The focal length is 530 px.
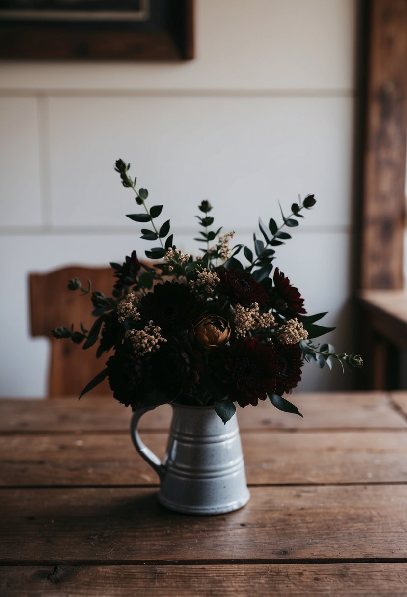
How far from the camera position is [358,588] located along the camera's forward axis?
0.58 m

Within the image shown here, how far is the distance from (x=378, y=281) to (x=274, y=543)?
1.63m

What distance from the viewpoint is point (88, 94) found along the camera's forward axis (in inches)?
78.8

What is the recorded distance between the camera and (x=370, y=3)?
1.97 meters

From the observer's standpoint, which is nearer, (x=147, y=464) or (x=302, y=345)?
(x=302, y=345)

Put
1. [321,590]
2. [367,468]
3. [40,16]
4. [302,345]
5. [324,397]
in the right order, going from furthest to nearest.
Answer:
[40,16] → [324,397] → [367,468] → [302,345] → [321,590]

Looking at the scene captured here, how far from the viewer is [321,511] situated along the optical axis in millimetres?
753

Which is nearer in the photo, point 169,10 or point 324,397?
point 324,397

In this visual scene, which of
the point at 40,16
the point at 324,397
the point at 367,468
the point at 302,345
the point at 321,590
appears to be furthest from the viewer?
the point at 40,16

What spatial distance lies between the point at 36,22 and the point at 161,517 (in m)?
1.85

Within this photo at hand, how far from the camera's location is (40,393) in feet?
7.09

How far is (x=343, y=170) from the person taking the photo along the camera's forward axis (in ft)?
6.87

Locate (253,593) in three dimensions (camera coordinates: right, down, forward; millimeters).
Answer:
(54, 321, 575)

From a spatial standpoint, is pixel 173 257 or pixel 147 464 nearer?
pixel 173 257

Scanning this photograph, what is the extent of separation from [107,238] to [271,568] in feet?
5.31

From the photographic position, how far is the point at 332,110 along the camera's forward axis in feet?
6.75

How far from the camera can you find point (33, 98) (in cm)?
200

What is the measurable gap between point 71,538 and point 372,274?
1715mm

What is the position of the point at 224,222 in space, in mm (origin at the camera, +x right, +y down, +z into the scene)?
(81, -301, 2080)

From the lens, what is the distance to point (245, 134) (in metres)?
2.05

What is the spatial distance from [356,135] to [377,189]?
9.1 inches

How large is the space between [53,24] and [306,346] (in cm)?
177

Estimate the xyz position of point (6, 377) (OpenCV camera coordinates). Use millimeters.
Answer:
(-797, 320, 2133)
